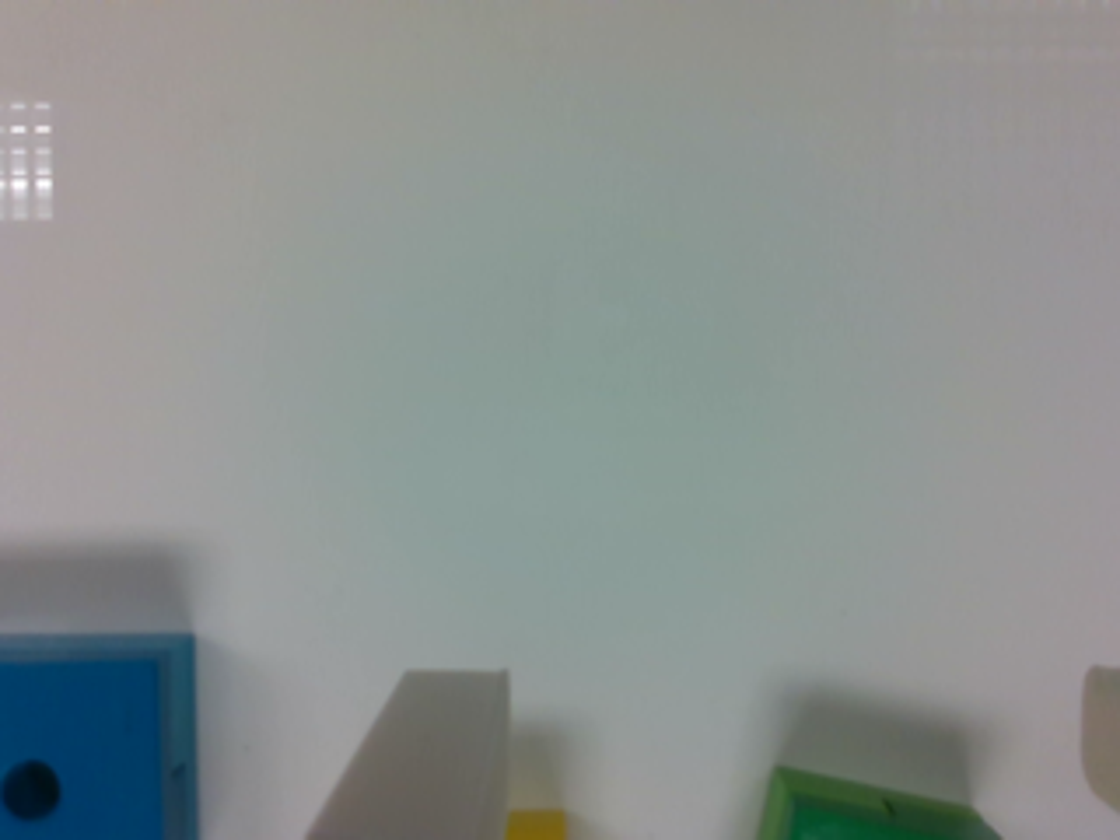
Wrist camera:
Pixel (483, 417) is 0 millimeters above the table.
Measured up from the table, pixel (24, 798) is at 21 millimeters.
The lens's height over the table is 310 millimeters.
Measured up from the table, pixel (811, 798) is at 24 millimeters.
